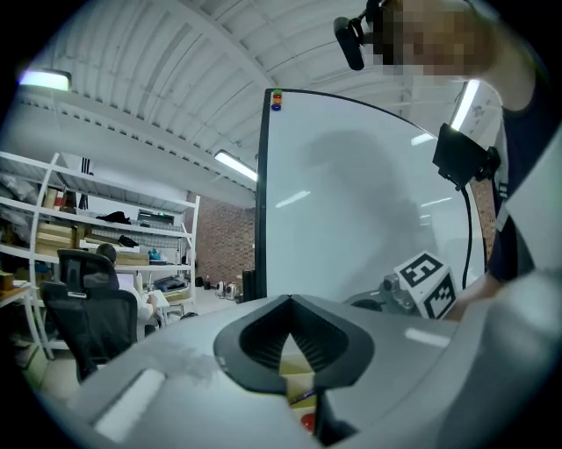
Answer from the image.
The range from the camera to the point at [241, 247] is 3.6 metres.
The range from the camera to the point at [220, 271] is 3.7 metres.
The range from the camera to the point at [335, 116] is 0.3 metres.
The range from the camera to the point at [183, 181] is 2.0 metres.
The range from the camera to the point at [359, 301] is 0.2 metres.
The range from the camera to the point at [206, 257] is 4.1 metres.
